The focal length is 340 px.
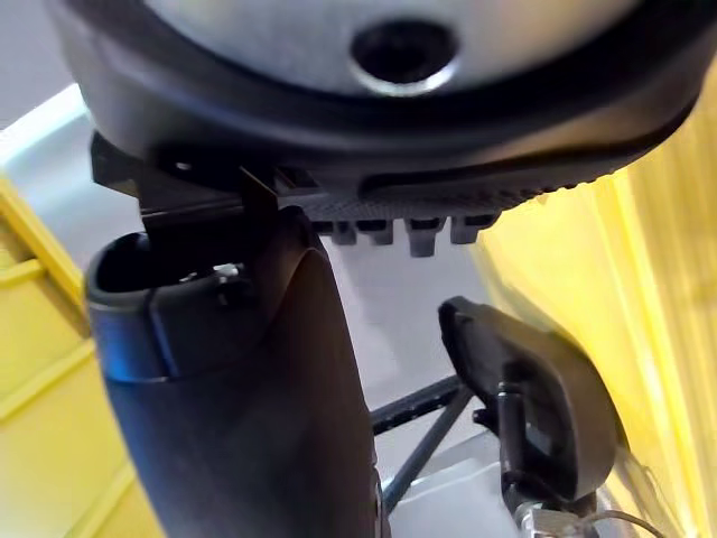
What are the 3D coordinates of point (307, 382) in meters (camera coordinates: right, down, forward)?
(-0.011, 0.020, 0.064)

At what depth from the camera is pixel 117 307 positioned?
5.0 cm

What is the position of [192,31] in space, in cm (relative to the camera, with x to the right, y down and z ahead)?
(-2.3, -3.2, 4.5)

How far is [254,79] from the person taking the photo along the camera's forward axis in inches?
1.95

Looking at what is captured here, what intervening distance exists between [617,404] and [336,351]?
0.236 m

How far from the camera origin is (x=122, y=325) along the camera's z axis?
5.0 cm

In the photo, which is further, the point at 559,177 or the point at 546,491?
the point at 546,491

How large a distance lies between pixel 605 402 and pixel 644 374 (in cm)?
7.5

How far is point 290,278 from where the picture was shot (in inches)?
2.48

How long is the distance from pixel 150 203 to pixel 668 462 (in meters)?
0.266

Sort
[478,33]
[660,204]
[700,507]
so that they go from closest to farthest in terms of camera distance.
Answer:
1. [478,33]
2. [660,204]
3. [700,507]

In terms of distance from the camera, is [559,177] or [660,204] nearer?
[559,177]

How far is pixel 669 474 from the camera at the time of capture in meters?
0.190

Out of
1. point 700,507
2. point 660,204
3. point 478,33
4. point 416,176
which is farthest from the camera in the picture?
point 700,507

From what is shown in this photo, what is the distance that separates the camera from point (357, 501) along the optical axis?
79 mm

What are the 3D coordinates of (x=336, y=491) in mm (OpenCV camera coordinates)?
(-6, 45, 70)

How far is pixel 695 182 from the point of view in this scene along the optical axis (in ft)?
0.358

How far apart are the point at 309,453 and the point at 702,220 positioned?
14.5cm

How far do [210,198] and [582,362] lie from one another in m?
0.260

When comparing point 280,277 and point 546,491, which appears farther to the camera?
point 546,491

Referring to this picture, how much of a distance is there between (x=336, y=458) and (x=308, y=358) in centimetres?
2.3

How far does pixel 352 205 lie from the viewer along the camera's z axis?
81 mm

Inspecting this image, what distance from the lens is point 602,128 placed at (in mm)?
54
